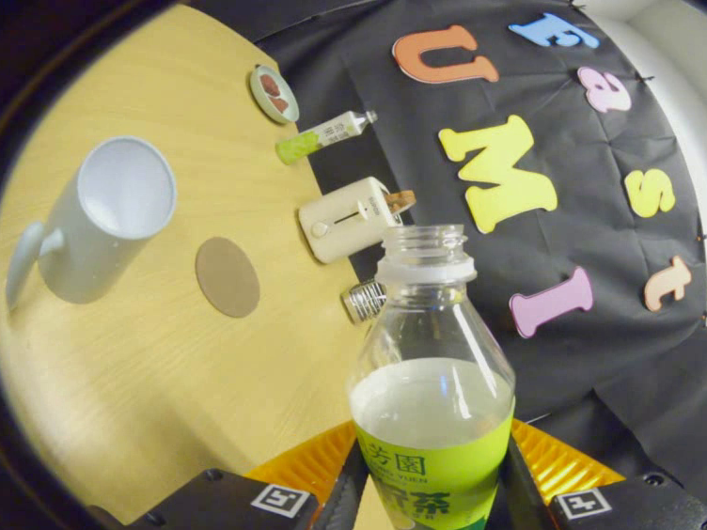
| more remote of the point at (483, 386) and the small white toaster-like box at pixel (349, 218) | The small white toaster-like box at pixel (349, 218) |
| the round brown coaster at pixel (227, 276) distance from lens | 36.2 centimetres |
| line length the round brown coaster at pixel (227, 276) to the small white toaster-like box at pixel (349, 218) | 24.8 centimetres |
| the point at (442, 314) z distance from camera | 9.2 centimetres |
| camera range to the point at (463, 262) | 9.4 centimetres |
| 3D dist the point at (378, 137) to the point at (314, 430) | 77.6 centimetres |
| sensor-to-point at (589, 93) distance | 59.3 centimetres |
